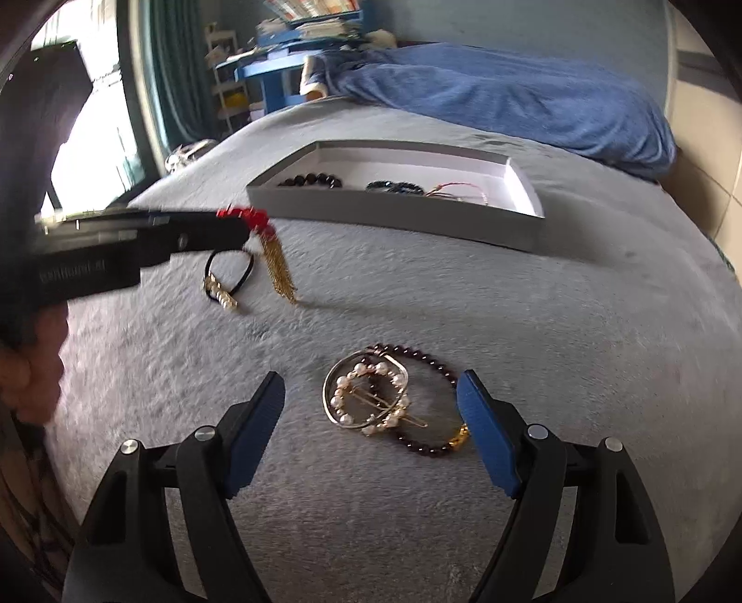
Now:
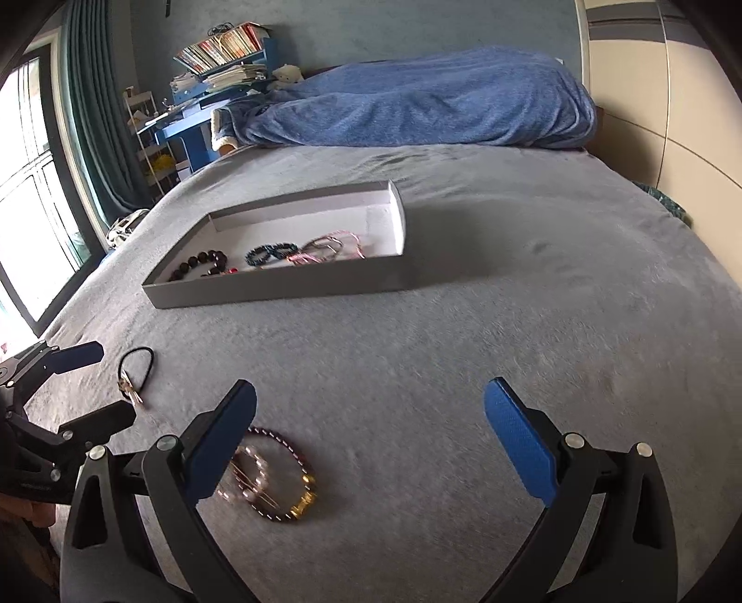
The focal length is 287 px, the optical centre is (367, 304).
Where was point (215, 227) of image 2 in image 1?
[319, 157]
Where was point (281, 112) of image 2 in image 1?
[378, 72]
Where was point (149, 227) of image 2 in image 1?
[232, 148]
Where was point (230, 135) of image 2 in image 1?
[322, 82]
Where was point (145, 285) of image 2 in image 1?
[250, 188]
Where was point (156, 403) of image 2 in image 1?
[257, 308]
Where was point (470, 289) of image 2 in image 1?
[584, 269]
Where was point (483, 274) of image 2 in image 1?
[592, 260]
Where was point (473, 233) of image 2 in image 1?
[578, 224]
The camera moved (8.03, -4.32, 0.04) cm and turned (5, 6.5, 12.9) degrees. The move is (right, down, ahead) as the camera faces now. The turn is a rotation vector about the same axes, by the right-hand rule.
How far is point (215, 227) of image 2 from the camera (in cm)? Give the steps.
Same point in image 1: (319, 157)
Lens distortion: too large to triangulate
Depth ≈ 40.2 cm
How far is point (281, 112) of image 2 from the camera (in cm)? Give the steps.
Same point in image 1: (378, 72)
Lens distortion: too large to triangulate
Depth ≈ 84.1 cm
